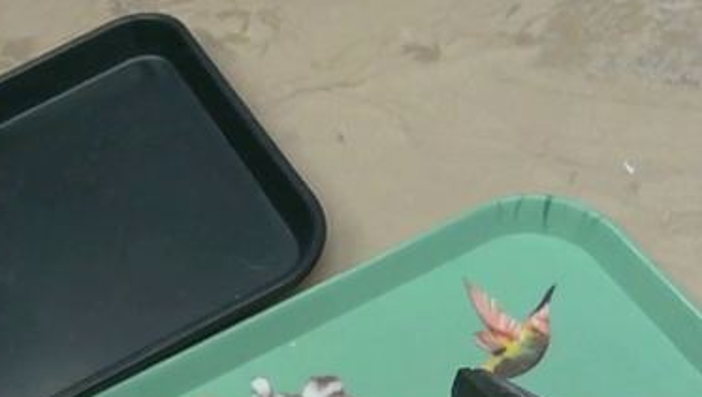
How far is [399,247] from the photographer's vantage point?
1.271ft

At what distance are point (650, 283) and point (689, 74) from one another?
5.72 inches

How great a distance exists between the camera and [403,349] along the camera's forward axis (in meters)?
0.370

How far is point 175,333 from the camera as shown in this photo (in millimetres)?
365

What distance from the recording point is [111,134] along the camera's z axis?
1.572 ft

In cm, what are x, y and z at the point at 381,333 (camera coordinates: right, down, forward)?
(1.3, 6.2, 37.7)

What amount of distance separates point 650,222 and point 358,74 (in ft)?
0.589

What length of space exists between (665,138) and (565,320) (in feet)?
0.395

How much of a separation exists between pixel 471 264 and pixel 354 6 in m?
0.208

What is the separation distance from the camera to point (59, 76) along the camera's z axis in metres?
0.503

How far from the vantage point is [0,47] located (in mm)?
548

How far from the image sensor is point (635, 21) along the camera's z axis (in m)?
0.489

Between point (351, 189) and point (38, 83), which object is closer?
point (351, 189)

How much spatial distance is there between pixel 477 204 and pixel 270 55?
16.8cm

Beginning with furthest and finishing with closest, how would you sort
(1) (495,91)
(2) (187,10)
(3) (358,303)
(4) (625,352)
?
1. (2) (187,10)
2. (1) (495,91)
3. (3) (358,303)
4. (4) (625,352)

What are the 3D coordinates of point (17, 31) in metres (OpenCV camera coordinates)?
(-0.236, -0.120, 0.558)

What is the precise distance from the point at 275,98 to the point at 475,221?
152 mm

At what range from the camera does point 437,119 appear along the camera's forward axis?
46.1cm

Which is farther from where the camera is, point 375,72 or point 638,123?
point 375,72

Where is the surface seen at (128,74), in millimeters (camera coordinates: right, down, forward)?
(-142, -79, 512)

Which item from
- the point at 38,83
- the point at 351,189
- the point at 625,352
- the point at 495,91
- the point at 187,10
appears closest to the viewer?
the point at 625,352

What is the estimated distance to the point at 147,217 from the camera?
436 mm
